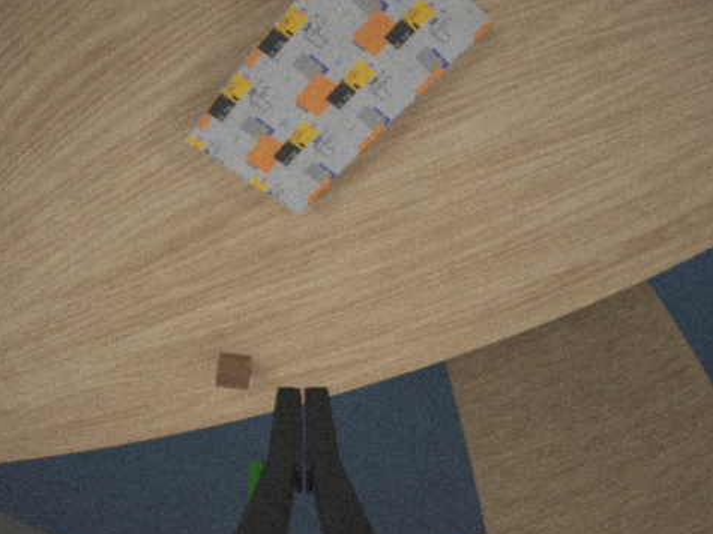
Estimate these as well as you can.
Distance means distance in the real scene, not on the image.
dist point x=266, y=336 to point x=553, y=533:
99.1cm.
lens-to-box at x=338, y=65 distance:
25.7cm.
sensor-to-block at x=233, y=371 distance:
44.2cm.
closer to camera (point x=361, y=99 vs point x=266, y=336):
Point x=361, y=99.
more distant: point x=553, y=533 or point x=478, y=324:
Point x=553, y=533.
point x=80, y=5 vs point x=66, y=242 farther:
Point x=66, y=242.
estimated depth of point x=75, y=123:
27.3cm.
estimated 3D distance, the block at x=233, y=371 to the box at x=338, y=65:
32.0cm.
